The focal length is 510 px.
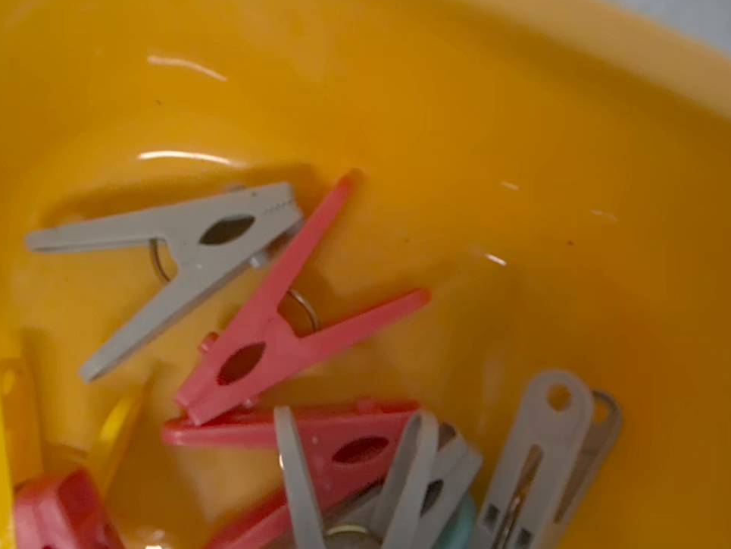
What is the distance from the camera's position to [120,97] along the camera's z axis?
0.336 ft

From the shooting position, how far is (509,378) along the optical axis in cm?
11.5

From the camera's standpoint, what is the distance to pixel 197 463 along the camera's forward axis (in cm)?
11.2

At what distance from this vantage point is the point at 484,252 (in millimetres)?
113

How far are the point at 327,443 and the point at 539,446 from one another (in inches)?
1.63

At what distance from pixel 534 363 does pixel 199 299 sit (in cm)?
7.4

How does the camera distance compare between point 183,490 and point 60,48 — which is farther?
point 183,490

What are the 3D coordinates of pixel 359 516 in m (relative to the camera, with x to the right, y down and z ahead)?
(-0.001, 0.046, 0.099)

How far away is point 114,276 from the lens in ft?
0.356

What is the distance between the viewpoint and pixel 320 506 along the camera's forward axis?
0.101 metres

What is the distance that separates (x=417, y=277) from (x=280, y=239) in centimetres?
3.1

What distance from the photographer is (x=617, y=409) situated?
107 millimetres

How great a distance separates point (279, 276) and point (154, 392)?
3.9cm

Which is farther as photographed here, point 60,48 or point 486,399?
point 486,399

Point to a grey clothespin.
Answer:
(367, 532)

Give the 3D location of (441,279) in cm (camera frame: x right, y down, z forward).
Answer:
(1.7, 0.1, 11.4)

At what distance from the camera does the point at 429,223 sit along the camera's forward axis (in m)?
0.113
